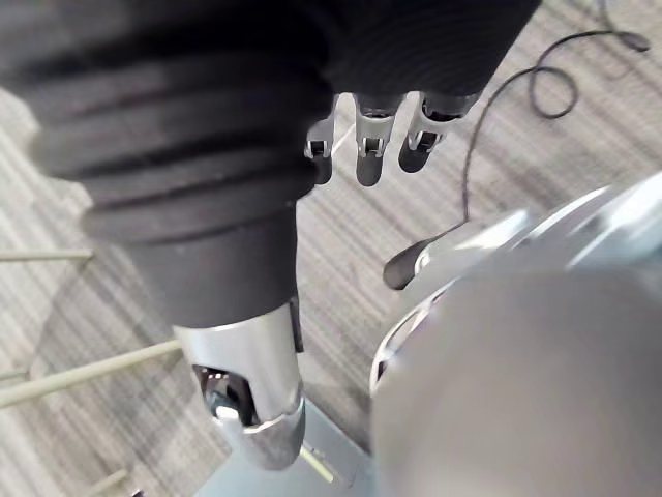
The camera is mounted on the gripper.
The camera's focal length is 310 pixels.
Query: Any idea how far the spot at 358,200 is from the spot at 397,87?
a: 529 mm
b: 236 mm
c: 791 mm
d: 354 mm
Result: a: 529 mm
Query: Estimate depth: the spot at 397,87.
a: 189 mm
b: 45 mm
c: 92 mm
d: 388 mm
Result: c: 92 mm
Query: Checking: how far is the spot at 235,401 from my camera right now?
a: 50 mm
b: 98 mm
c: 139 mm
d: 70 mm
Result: d: 70 mm
